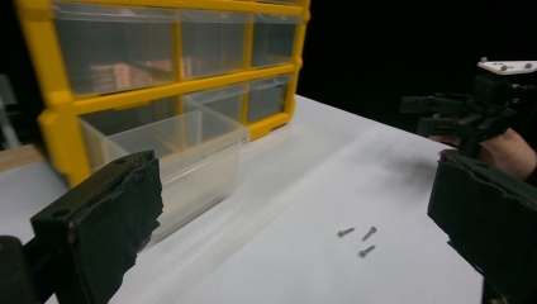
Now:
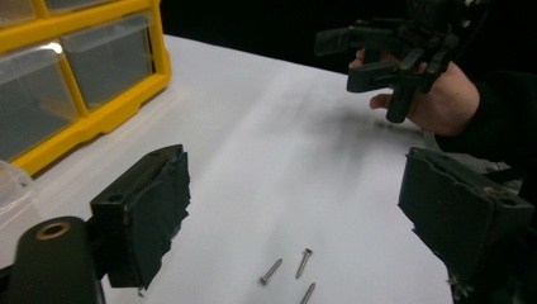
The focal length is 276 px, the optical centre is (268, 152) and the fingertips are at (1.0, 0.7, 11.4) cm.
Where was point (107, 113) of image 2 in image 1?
[253, 128]
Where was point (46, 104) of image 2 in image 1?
[227, 115]
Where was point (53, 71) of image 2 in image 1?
[240, 98]
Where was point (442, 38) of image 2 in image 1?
[500, 110]
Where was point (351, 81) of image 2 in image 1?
[422, 126]
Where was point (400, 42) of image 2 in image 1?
[466, 110]
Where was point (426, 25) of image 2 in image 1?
[487, 100]
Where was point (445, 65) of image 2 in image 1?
[500, 128]
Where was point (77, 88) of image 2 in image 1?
[246, 109]
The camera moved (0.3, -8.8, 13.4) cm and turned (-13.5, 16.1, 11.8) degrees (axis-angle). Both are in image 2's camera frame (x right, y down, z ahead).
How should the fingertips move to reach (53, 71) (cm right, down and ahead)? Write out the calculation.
Match in image 1: (240, 98)
Lens distortion: small
Corrected for the turn = (240, 98) rotated by (13.5, -16.1, -11.8) degrees = (131, 35)
Parallax in x = 131 - 53 = 78 px
Pixels from centre = 131 - 268 = -137 px
Depth = (focal length * move right - pixels from centre * move ahead) / parallax = (276 * 0.3 - (-137) * 13.4) / 78 = (82.8 - (-1835.8)) / 78 = 1918.6 / 78 = 24.6 cm
Right of the camera ~ -19.4 cm
Down from the camera ~ -7.3 cm
From the fingertips = (right, down, depth) - fingertips = (-19.4, -7.3, 24.6) - (1.0, 0.7, 11.4) = (-20.4, -8.0, 13.2) cm
Between the fingers? no
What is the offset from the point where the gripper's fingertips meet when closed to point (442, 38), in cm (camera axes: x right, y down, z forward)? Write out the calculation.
Match in image 1: (500, 110)
Lens distortion: small
Corrected for the turn = (500, 110) rotated by (13.5, -16.1, -11.8) degrees = (385, 17)
Parallax in x = 385 - 442 = -57 px
Pixels from centre = 385 - 268 = 117 px
Depth = (focal length * move right - pixels from centre * move ahead) / parallax = (276 * 0.3 - 117 * 13.4) / (-57) = (82.8 - 1567.8) / (-57) = -1485 / (-57) = 26.1 cm
Right of the camera ~ 16.7 cm
Down from the camera ~ -10.9 cm
From the fingertips = (right, down, depth) - fingertips = (16.7, -10.9, 26.1) - (1.0, 0.7, 11.4) = (15.7, -11.6, 14.7) cm
Between the fingers? no
